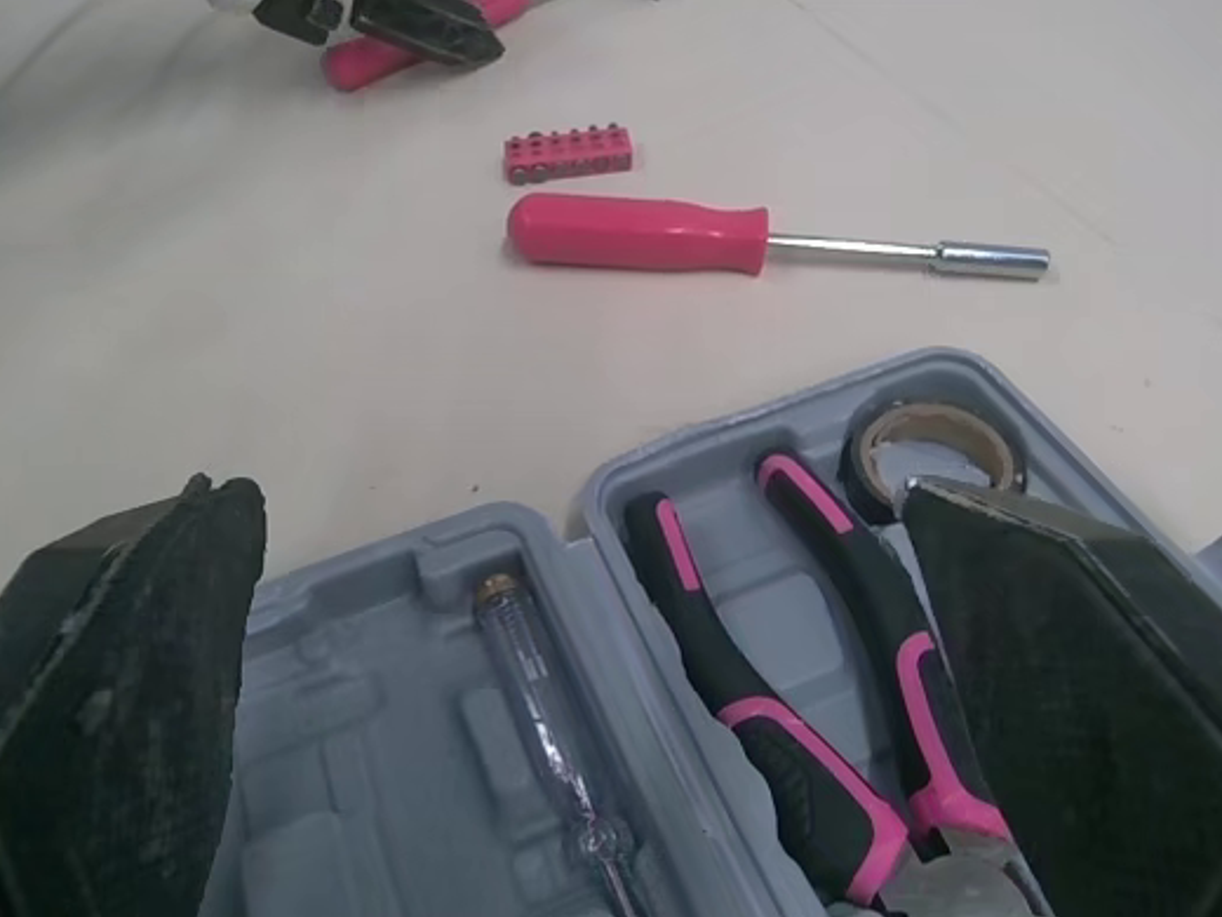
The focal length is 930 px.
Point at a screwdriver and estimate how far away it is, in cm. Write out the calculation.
Location: (553, 226)
Edge pixels: (508, 226), (1050, 258)
Span in the image = sqrt((1050 - 508)^2 + (258 - 226)^2) = 543 px
Real span: about 17.2 cm
Depth = focal length * real span / span in the image = 930 * 17.2 / 543 = 29.5 cm
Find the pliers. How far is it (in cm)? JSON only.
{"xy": [934, 873], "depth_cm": 17.4}
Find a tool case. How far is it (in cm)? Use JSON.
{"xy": [391, 857], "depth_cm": 18.7}
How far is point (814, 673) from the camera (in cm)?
20.8
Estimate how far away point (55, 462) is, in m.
0.28
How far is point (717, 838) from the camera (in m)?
0.18
